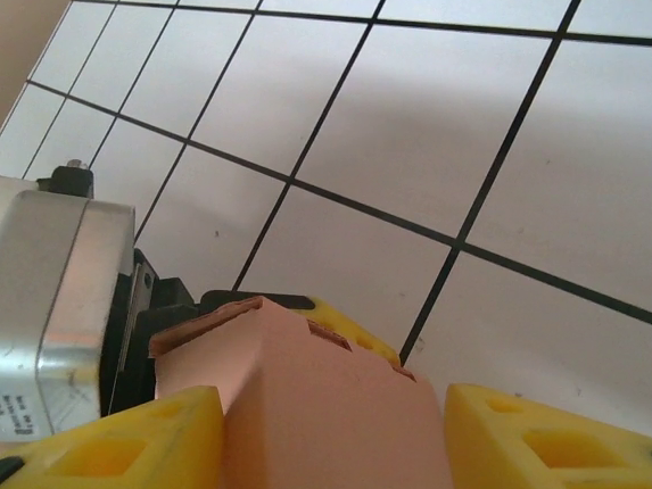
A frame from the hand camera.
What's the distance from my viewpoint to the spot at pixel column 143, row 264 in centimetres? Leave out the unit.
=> 17.1
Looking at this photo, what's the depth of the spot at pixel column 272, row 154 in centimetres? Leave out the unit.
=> 25.7
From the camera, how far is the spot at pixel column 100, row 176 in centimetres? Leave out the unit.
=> 34.4
